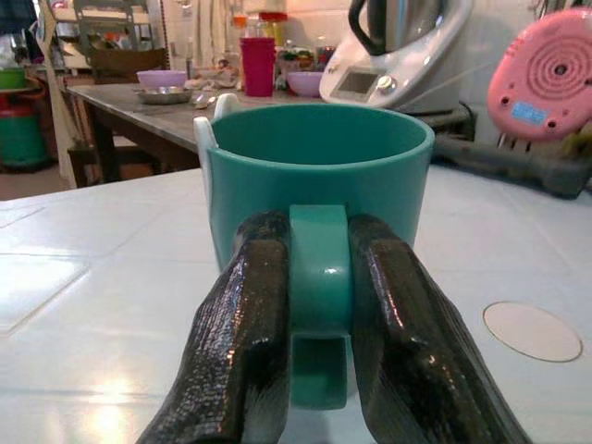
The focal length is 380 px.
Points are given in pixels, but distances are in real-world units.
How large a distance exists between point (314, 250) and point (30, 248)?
0.29m

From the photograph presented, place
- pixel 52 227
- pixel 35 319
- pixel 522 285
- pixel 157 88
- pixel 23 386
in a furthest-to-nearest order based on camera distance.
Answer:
1. pixel 157 88
2. pixel 52 227
3. pixel 522 285
4. pixel 35 319
5. pixel 23 386

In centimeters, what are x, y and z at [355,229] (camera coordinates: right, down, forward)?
(1.5, 0.3, 8.8)

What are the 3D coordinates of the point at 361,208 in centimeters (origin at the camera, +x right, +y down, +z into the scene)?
(2.0, -0.2, 10.8)

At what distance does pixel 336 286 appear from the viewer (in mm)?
79

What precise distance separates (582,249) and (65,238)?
0.42 m

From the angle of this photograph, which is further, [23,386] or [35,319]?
[35,319]

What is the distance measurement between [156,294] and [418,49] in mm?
727

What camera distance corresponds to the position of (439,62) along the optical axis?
29.80 inches

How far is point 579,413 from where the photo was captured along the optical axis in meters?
0.17

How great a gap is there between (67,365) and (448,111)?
34.29 inches

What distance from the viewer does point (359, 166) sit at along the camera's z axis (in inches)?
3.95

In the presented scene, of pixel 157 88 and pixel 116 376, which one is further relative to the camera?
pixel 157 88

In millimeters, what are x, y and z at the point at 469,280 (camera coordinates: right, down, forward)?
(123, 45, 260)

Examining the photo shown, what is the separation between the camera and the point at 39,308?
221 millimetres

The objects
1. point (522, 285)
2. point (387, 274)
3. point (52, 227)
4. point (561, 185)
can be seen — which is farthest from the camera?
point (561, 185)

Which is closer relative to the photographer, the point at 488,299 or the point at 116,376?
the point at 116,376

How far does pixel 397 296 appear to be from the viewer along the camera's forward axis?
0.06 m

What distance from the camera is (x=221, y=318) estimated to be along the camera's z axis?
0.203 feet

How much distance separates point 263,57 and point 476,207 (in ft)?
2.74

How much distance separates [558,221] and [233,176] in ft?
1.20

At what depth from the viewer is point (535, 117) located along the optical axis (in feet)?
1.56

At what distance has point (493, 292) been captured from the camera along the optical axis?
0.814 feet
